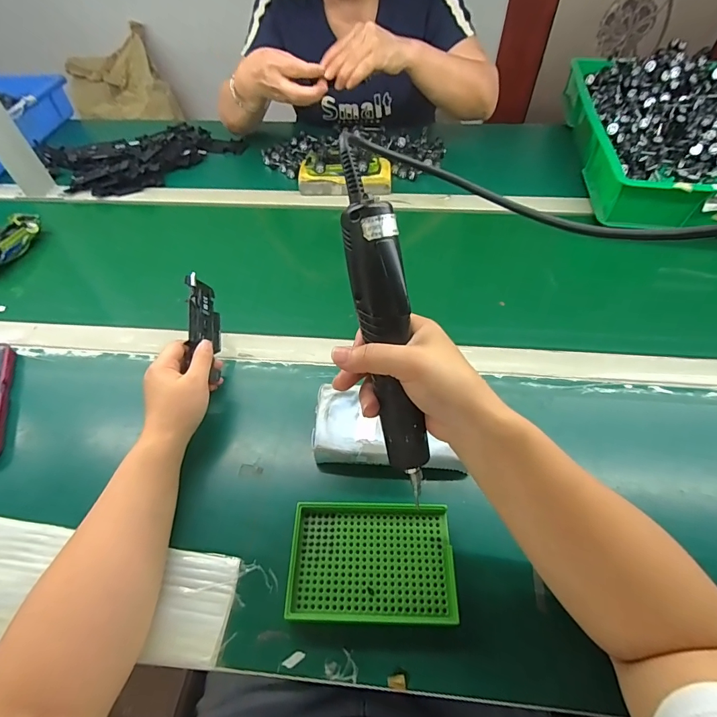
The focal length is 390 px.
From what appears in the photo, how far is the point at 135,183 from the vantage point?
2.354 feet

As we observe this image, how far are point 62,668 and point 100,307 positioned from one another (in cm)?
62.3

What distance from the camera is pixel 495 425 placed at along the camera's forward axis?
10.11 inches

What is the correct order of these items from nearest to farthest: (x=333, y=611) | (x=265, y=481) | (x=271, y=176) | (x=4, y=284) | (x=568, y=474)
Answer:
1. (x=568, y=474)
2. (x=333, y=611)
3. (x=265, y=481)
4. (x=4, y=284)
5. (x=271, y=176)

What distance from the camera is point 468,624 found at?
32.3 centimetres

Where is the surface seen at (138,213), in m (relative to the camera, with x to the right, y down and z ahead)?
(-0.432, -0.285, 0.771)

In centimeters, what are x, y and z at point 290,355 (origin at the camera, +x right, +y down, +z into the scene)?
(-8.6, -0.4, 49.6)

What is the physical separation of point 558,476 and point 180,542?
1.066 ft

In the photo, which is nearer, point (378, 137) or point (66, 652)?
point (66, 652)

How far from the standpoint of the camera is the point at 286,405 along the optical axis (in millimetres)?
448

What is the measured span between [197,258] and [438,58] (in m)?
0.575

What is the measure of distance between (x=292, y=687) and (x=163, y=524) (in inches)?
9.88

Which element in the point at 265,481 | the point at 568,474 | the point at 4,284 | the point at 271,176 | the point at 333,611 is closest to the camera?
the point at 568,474

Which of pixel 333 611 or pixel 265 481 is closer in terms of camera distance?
pixel 333 611

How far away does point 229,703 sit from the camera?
0.438m

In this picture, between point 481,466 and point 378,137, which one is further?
point 378,137

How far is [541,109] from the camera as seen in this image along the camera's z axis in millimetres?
1418

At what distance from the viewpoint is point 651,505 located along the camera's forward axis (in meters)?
0.369

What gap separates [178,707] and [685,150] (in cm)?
111.1

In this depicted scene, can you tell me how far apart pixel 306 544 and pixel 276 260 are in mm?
675

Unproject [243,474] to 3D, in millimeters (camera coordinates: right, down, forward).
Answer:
(-118, 119, 403)

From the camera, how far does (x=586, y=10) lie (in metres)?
1.187

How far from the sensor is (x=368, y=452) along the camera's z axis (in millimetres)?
385
